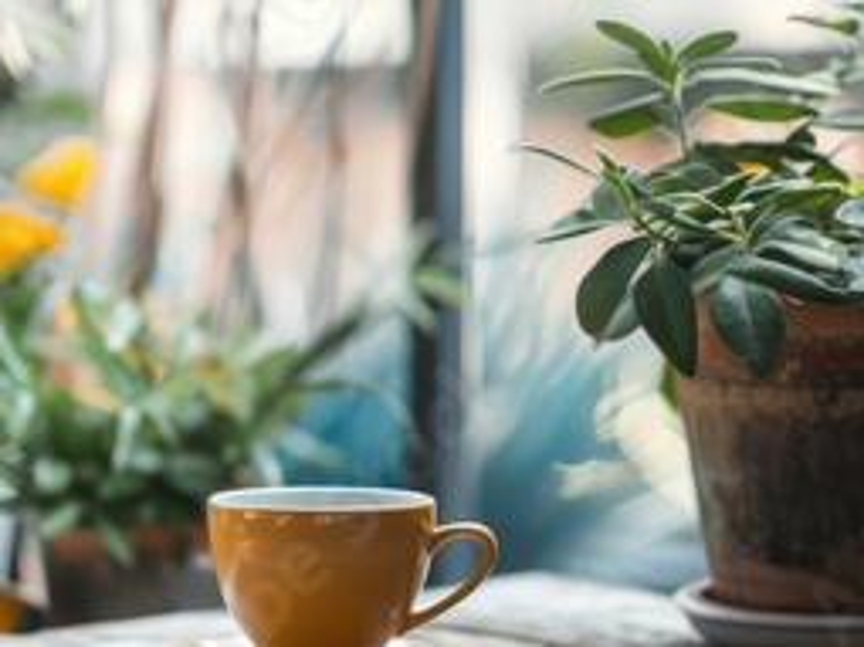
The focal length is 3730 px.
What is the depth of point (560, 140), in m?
2.407
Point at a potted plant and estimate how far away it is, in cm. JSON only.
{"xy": [130, 435], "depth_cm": 216.6}
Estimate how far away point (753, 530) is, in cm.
161.2
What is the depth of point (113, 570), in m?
2.157
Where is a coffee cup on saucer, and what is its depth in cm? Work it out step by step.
Position in the image: (333, 570)
Endpoints: (218, 574), (492, 567)
Apparent size = sqrt((492 - 218)^2 + (574 - 567)^2) = 274 px
Physical size: about 10.7 cm
Distance from the camera = focal length * physical size / apparent size = 3730 * 10.7 / 274 = 145.7 cm
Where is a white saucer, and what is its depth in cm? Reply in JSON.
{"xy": [848, 631], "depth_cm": 157.0}
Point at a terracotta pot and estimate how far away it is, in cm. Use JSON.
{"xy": [838, 472], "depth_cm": 158.1}
